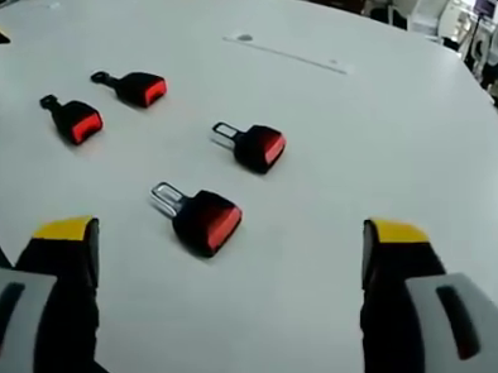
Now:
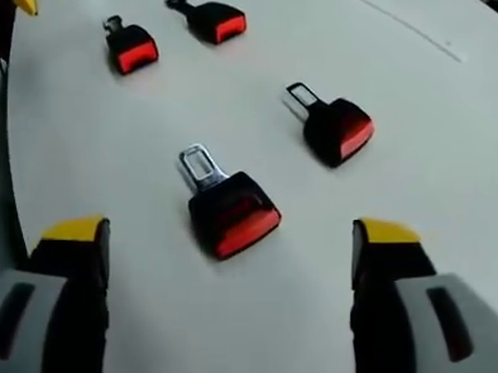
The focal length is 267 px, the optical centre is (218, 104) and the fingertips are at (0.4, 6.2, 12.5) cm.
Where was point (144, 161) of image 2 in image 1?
[121, 204]
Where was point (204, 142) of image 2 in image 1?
[165, 179]
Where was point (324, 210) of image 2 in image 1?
[267, 202]
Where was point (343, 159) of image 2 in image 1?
[269, 166]
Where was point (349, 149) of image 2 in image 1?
[271, 158]
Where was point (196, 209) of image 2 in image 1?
[180, 221]
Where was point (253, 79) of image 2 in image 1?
[183, 128]
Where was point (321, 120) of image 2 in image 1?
[245, 143]
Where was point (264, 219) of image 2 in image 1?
[232, 217]
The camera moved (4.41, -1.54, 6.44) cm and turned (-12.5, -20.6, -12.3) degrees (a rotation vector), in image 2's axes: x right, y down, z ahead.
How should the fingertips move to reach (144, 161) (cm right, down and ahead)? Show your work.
In image 1: (121, 204)
Lens distortion: too large to triangulate
Depth ≈ 21.2 cm
Right of the camera ≈ -6.1 cm
Down from the camera ≈ 4.7 cm
Offset = (right, down, depth) - fingertips = (-6.1, 4.7, 21.2) - (0.4, 6.2, 12.5) = (-6.5, -1.5, 8.7) cm
Would closing now pinch that exact spot? no
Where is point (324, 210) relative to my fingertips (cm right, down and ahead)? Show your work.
In image 1: (267, 202)
Lens distortion: too large to triangulate
Depth ≈ 17.6 cm
Right of the camera ≈ 7.8 cm
Down from the camera ≈ 7.8 cm
Offset = (right, down, depth) - fingertips = (7.8, 7.8, 17.6) - (0.4, 6.2, 12.5) = (7.4, 1.6, 5.1) cm
Would closing now pinch that exact spot? no
